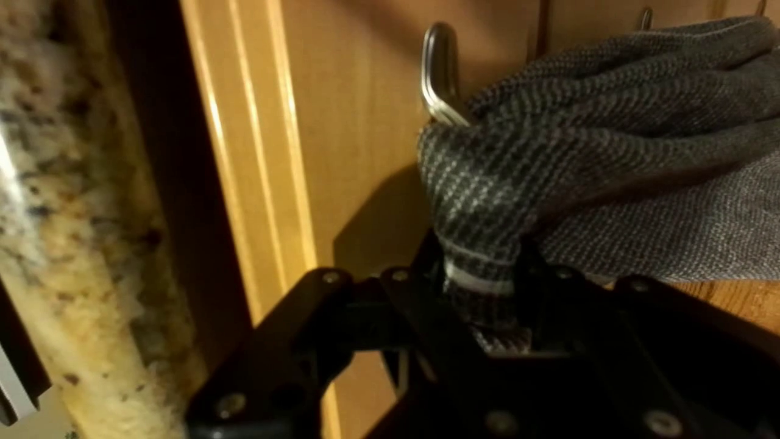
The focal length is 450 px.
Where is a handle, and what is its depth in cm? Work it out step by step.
Location: (440, 69)
Opposite edges: (431, 25), (449, 124)
Size in pixels = √((449 − 431)² + (124 − 25)²) = 101 px
Actual size ≈ 3.2 cm
Distance from the camera = focal length × actual size / size in pixels = 450 × 3.2 / 101 = 14.3 cm
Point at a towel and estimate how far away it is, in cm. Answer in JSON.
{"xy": [601, 146], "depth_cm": 13.8}
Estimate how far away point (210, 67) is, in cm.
11.7
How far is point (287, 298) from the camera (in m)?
0.114
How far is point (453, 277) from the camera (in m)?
0.147
